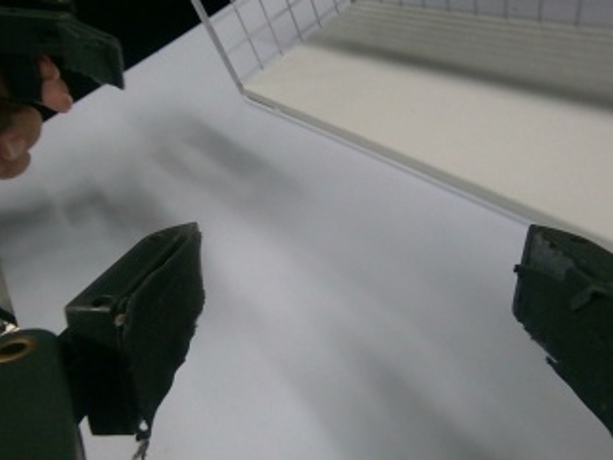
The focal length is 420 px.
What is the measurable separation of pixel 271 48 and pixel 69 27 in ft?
0.820

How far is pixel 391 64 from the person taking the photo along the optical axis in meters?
0.316

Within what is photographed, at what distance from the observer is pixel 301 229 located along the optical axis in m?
0.258

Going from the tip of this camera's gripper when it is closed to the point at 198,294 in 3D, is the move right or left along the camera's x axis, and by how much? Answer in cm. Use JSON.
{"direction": "left", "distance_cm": 3.4}

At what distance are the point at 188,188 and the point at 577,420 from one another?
0.905 feet

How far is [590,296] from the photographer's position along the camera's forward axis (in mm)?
71

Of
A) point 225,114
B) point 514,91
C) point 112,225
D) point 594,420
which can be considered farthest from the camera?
point 225,114

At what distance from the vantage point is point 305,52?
1.223 ft

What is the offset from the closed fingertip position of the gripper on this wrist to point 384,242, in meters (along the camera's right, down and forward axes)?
(0.032, 0.000, 0.119)

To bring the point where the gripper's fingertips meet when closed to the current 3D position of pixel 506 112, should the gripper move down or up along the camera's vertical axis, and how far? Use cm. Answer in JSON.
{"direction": "up", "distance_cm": 7.7}

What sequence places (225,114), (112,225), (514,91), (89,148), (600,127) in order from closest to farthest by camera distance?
(600,127) < (514,91) < (112,225) < (225,114) < (89,148)

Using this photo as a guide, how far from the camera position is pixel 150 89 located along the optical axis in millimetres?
464

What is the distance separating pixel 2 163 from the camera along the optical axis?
25.7cm

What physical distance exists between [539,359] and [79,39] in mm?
261

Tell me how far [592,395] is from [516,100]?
0.219 m

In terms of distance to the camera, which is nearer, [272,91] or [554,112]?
[554,112]

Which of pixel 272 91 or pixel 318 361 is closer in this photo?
pixel 318 361

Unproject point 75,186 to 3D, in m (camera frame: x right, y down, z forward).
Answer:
(-0.208, -0.039, 0.379)

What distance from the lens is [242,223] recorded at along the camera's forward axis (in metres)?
0.278

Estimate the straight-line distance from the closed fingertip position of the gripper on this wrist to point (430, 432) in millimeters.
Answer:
99

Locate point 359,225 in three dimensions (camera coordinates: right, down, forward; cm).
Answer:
(3.1, -0.3, 24.4)

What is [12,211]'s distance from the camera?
0.387 meters

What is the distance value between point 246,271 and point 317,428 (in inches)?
4.00

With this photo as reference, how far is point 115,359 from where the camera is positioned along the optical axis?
0.214 ft

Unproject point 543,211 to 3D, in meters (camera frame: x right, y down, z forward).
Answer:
(0.113, -0.009, 0.196)

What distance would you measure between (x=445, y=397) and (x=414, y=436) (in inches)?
0.79

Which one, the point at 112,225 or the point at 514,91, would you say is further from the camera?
the point at 112,225
